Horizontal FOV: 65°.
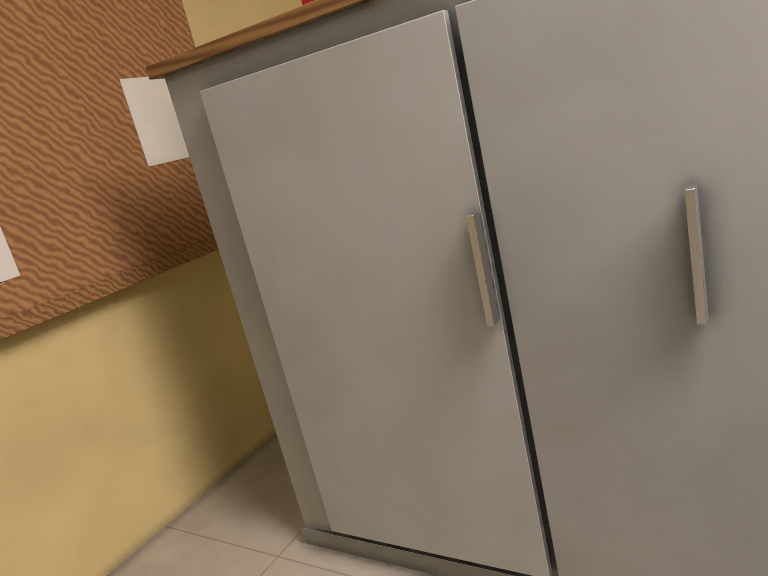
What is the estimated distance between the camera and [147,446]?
201.4cm

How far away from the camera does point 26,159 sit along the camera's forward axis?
1.660 metres

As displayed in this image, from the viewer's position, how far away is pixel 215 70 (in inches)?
53.33

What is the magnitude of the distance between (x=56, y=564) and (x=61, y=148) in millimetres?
1204

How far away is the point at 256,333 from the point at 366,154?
0.631 m

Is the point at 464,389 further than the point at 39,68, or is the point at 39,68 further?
the point at 39,68

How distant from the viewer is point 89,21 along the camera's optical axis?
1833 mm

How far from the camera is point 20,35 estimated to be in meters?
1.661

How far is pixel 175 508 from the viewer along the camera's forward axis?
2.095 meters

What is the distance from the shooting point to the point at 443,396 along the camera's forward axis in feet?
4.319

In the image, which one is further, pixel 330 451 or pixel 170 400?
pixel 170 400

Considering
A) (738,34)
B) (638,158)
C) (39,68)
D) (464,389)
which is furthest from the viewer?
(39,68)

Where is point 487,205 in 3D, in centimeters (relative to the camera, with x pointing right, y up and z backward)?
(19.5, 15.6, -113.9)

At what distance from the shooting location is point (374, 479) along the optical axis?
1.521m

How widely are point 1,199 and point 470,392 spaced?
4.339ft

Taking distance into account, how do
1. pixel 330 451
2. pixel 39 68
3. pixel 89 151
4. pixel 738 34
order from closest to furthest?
pixel 738 34, pixel 330 451, pixel 39 68, pixel 89 151

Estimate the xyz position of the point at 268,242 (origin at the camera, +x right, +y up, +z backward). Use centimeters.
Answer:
(-27.1, 10.7, -141.8)

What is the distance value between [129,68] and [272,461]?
4.827 ft

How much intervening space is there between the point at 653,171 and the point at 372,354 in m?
0.706

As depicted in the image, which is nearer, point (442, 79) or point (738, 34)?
point (738, 34)

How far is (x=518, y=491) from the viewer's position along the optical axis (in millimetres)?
1304

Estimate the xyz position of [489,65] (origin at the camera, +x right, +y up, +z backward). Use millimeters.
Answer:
(178, 375, -1017)

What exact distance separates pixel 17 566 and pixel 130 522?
0.346 meters
